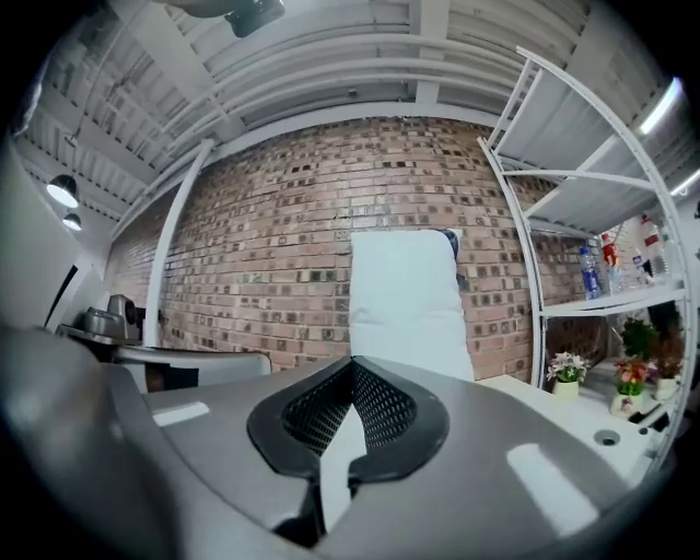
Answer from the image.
Give the depth of the cushion seen at (405, 300) relative to the camera. A rough figure will do. Reply in plain English. From the viewpoint of this photo, the cushion seen at (405, 300) is 40 centimetres away.
Give the depth of the point at (404, 158) relative to the camera. A rough figure will do. Reply in plain English. From the viewpoint of this photo, the point at (404, 158) is 78 centimetres away.
Give the depth of the point at (470, 149) relative to the camera. A rough figure will do. Reply in plain English. From the viewpoint of this photo, the point at (470, 149) is 74 centimetres away.
Give the depth of the point at (422, 153) relative to the camera. A rough figure will do. Reply in plain English. From the viewpoint of this photo, the point at (422, 153) is 77 centimetres away.
Give the depth of the point at (329, 416) relative to the camera. A rough figure will do. Reply in plain English. From the viewpoint of this photo, the point at (329, 416) is 8 centimetres away.
Give the depth of the point at (423, 317) relative to the camera. A rough figure will do. Reply in plain English. From the viewpoint of this photo, the point at (423, 317) is 38 centimetres away.
